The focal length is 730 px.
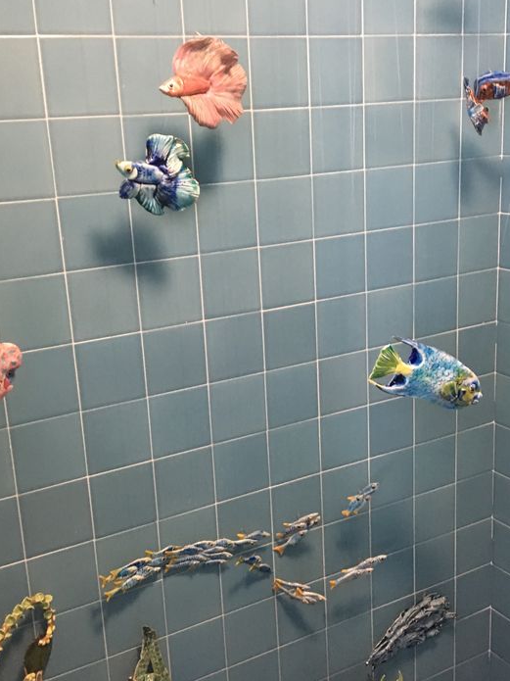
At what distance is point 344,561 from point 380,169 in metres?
0.90

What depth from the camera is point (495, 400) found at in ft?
6.06

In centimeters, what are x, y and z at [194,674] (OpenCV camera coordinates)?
(-13, 72, 157)

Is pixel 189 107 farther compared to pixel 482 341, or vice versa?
pixel 482 341

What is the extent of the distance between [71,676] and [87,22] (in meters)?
1.22

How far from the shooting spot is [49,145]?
1.23 metres

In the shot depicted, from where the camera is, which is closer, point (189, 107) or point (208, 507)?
point (189, 107)

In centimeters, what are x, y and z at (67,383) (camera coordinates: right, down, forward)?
(-35, 8, 133)

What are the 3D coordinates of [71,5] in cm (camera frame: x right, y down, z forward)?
(-31, -56, 120)

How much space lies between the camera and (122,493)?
4.66ft

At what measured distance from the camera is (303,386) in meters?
1.57

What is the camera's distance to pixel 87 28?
1222 mm

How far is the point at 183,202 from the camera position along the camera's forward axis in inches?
50.7

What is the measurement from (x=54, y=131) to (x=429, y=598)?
1.41 meters

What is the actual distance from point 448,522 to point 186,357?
86 cm

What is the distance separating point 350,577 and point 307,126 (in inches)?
40.1

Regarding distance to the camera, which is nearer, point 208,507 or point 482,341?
point 208,507

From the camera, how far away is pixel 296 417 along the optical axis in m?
1.58

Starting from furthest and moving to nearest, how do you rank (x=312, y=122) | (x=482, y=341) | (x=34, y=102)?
(x=482, y=341) → (x=312, y=122) → (x=34, y=102)

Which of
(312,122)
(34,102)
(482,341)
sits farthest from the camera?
(482,341)

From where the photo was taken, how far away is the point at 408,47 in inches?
60.0

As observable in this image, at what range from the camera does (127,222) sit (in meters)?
1.32

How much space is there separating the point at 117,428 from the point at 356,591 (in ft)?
2.43
